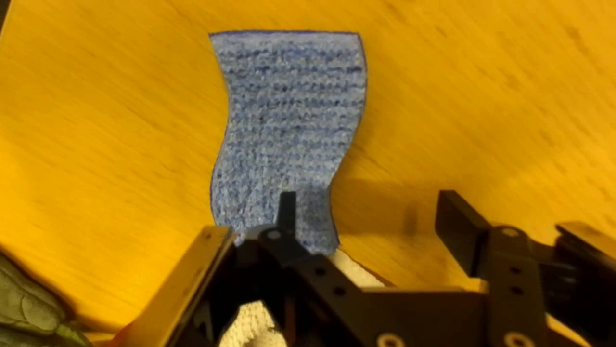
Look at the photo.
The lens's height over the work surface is 0.176 meters.
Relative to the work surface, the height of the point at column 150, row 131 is 0.000 meters.
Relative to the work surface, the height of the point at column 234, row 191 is 0.024 meters.
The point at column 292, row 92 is 0.020 meters above the work surface.
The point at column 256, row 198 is 0.025 meters above the work surface.
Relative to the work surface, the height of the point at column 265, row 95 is 0.020 meters.
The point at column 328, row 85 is 0.021 meters above the work surface.
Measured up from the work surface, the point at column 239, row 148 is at 0.020 meters.
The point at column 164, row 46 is 0.000 meters above the work surface.
